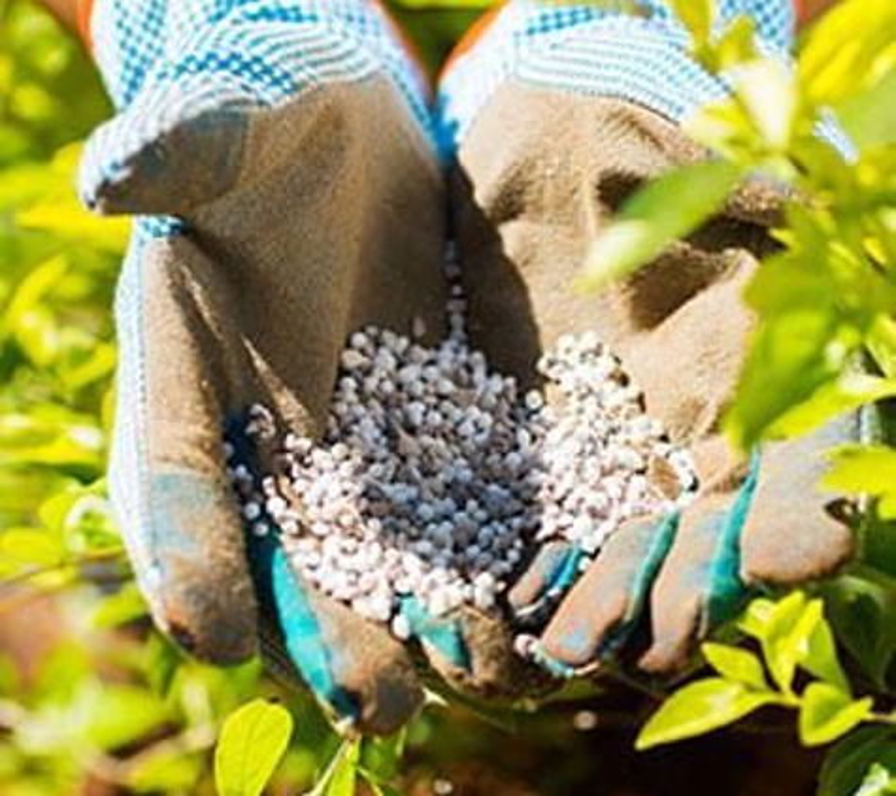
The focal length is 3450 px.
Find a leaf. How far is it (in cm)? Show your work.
Location: (657, 219)
Endpoints: (580, 281), (730, 165)
Apparent span = sqrt((730 - 580)**2 + (281 - 165)**2) = 190 px
True span ~ 3.7 cm
Depth = focal length * true span / apparent span = 3450 * 3.7 / 190 = 67.2 cm
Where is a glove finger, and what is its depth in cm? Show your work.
Location: (178, 464)
Endpoints: (140, 242), (208, 657)
Apparent span = sqrt((208 - 140)**2 + (657 - 242)**2) = 421 px
True span ~ 9.9 cm
Depth = focal length * true span / apparent span = 3450 * 9.9 / 421 = 81.1 cm
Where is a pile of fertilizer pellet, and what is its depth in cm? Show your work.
Location: (457, 472)
Endpoints: (242, 510), (661, 434)
Apparent span = sqrt((661 - 242)**2 + (510 - 434)**2) = 426 px
True span ~ 10.9 cm
Depth = focal length * true span / apparent span = 3450 * 10.9 / 426 = 88.3 cm
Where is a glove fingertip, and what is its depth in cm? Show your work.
Location: (161, 163)
Endpoints: (80, 182), (242, 142)
Apparent span = sqrt((242 - 80)**2 + (182 - 142)**2) = 167 px
True span ~ 3.9 cm
Depth = focal length * true span / apparent span = 3450 * 3.9 / 167 = 80.6 cm
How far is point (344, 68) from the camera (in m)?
0.92
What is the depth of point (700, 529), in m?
0.82
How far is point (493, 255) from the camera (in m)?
0.95
